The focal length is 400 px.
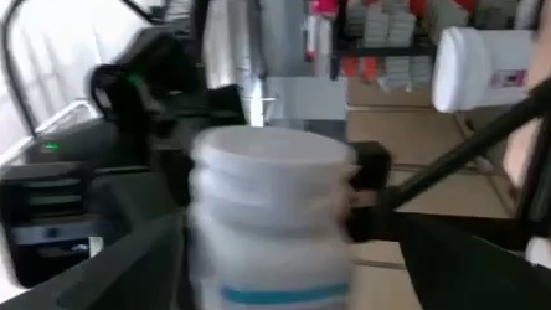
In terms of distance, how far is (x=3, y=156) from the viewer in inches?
91.07

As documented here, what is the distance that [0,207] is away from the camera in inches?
6.28

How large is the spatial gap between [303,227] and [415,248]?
0.03 m

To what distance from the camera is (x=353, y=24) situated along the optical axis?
261.5cm

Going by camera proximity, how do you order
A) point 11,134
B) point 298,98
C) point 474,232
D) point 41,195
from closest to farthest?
point 41,195, point 474,232, point 11,134, point 298,98

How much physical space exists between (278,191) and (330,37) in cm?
251.2

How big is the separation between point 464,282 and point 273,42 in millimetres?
4280

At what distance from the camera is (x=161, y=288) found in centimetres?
8.7

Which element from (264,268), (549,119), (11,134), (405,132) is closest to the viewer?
(264,268)

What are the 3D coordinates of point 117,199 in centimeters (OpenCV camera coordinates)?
(-6.3, 1.7, 15.5)

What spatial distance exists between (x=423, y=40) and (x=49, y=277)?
2586 mm

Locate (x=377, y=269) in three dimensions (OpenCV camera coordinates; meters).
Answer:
(0.548, 0.620, 2.194)

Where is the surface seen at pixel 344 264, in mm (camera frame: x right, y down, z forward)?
(18, 29, 105)

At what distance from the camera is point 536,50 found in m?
0.59

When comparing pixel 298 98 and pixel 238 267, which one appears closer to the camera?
pixel 238 267

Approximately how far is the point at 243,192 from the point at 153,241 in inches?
1.08

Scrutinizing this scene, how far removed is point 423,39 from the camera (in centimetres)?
245.9

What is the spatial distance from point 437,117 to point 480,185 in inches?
38.64

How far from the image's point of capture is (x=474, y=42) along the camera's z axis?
2027 millimetres

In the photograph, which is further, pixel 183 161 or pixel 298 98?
pixel 298 98

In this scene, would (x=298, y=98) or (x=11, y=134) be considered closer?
(x=11, y=134)

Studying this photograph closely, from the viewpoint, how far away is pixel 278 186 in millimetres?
102

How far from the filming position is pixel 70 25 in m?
2.81
